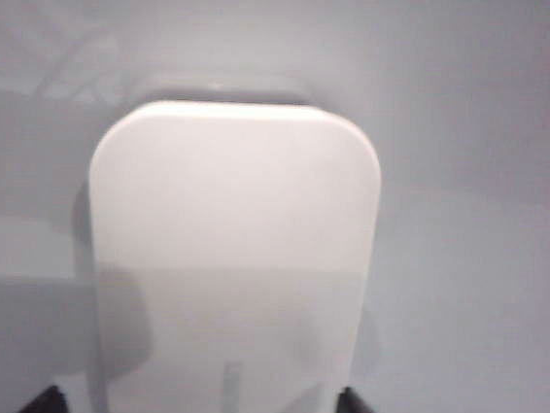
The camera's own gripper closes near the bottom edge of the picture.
How far off is the eraser at x=233, y=282 from the fingertips in each gripper direction (m)?
I'd say 0.006 m right, 0.018 m up and 0.019 m forward.
